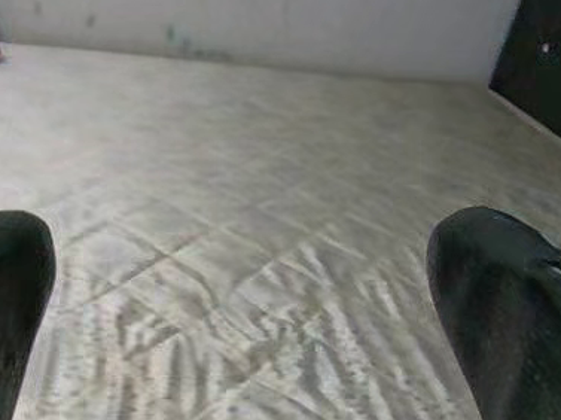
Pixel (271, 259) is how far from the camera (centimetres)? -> It's roughly 77.3cm from the lens.
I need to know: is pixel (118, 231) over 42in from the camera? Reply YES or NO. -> NO
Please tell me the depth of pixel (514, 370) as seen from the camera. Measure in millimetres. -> Roughly 82mm.
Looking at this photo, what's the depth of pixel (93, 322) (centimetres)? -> 61.4cm.
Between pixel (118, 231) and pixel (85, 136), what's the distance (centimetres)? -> Roughly 27.5cm in a straight line.
